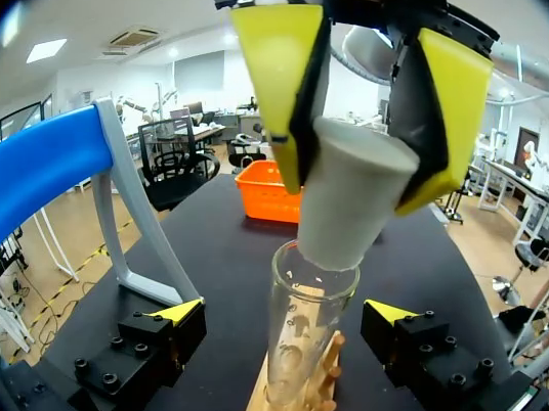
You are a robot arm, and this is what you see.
Q1. What's the camera depth reading for the point at 342,323, in centimetres? Use a full sentence.
A1. The depth at the point at 342,323 is 23.9 cm.

Q2. Of the point at 432,292 and the point at 351,76, which lies nearer to the camera? Use a full sentence.
A2. Between the point at 432,292 and the point at 351,76, the one closer to the camera is the point at 432,292.

Q3. From the camera's point of view, which is nearer: the point at 161,173 or the point at 194,273? Use a full sentence.
A3. Between the point at 161,173 and the point at 194,273, the one that comes first in depth is the point at 194,273.

Q4. Which is nearer in depth, the point at 146,180 or the point at 422,306? Use a full sentence.
A4. In the comparison between the point at 146,180 and the point at 422,306, the closer to the camera is the point at 422,306.

